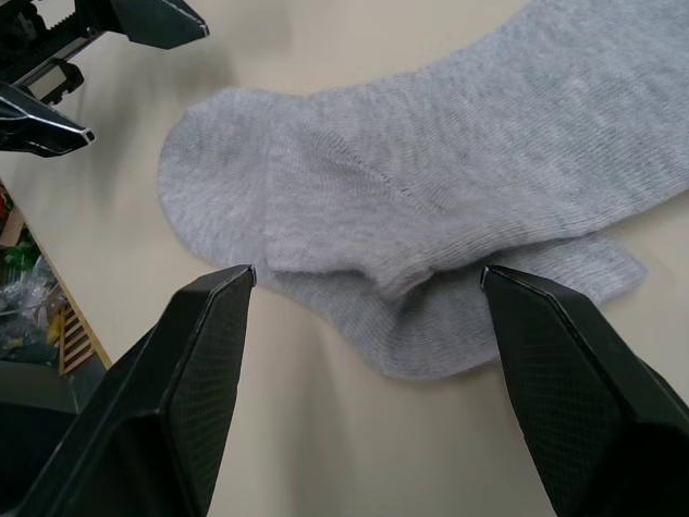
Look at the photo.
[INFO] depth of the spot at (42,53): 19.3cm
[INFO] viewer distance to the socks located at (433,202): 11.8cm
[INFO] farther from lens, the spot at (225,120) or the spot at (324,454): the spot at (225,120)
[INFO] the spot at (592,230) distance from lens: 9.6cm
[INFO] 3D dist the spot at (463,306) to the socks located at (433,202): 3.0cm
